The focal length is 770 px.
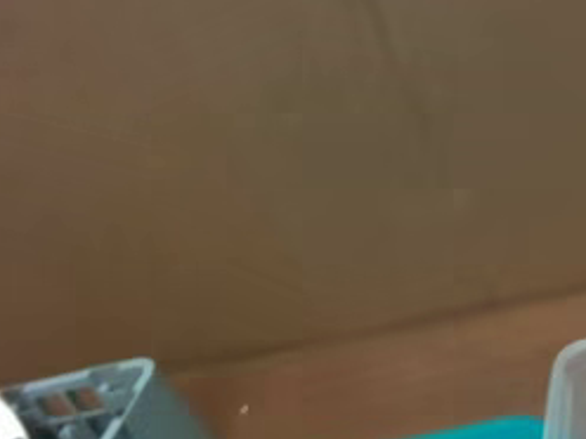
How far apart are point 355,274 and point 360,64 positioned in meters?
0.198

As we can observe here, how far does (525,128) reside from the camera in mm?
558

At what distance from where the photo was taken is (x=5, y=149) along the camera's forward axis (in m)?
0.728

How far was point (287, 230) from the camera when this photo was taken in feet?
2.223

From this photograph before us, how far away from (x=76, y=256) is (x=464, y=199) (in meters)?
0.379

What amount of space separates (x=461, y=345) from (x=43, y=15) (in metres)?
0.423

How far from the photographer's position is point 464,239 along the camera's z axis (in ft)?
2.060

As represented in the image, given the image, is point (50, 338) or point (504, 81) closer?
point (504, 81)

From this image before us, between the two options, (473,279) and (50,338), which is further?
(50,338)

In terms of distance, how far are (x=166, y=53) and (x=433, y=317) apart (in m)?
0.314

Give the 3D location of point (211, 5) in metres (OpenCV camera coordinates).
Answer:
(-0.056, -0.156, 0.586)

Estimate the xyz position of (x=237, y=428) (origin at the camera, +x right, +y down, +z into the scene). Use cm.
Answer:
(-4.6, 18.4, 69.2)

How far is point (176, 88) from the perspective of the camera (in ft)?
2.087

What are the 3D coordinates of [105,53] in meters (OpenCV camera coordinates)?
(-0.141, -0.129, 0.638)

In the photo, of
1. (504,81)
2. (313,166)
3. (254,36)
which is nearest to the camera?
(504,81)

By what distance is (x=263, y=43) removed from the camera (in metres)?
0.589

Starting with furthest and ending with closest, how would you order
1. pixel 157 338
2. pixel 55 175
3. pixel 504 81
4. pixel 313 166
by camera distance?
1. pixel 157 338
2. pixel 55 175
3. pixel 313 166
4. pixel 504 81

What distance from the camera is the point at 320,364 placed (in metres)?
0.717

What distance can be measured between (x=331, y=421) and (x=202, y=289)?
189mm

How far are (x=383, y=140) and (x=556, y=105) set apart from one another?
137 mm

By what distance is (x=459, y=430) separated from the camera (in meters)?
0.524

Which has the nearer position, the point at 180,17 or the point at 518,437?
the point at 518,437

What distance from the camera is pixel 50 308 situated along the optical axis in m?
0.829
